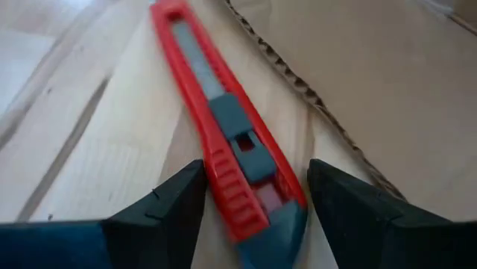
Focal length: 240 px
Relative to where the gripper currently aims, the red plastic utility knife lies 2 mm to the left and 3 mm down.
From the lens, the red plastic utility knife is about 96 mm away.
